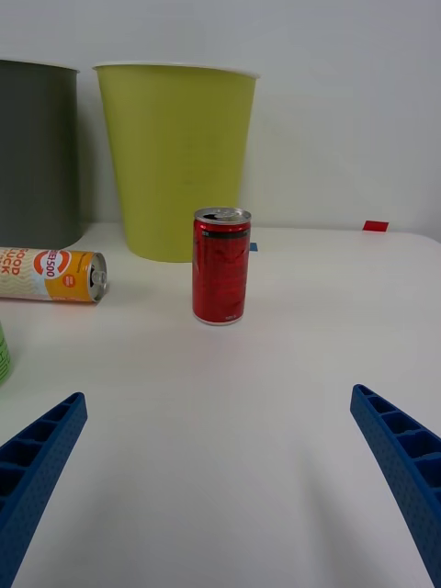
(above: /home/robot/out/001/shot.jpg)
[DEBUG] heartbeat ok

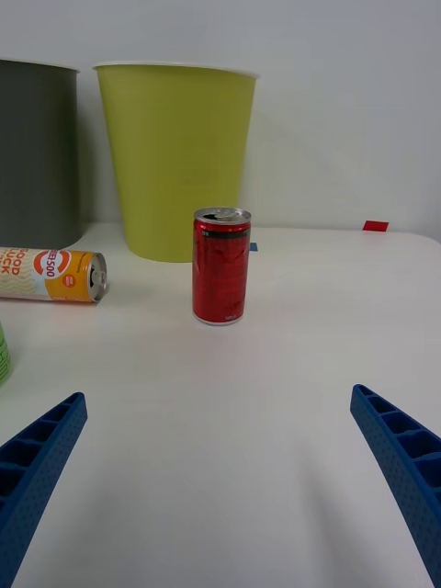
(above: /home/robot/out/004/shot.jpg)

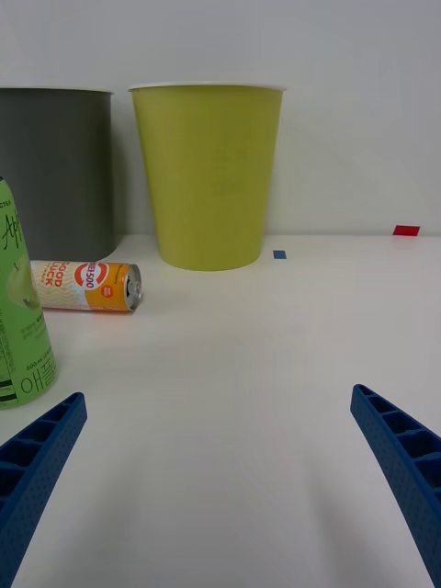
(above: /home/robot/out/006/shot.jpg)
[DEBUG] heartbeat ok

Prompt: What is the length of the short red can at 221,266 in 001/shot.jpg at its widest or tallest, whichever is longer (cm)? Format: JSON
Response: {"answer_cm": 11.3}

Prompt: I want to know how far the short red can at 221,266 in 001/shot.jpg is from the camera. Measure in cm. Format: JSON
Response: {"answer_cm": 32.1}

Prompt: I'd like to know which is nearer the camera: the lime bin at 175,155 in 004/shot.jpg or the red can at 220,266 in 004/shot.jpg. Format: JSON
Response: {"answer": "red can"}

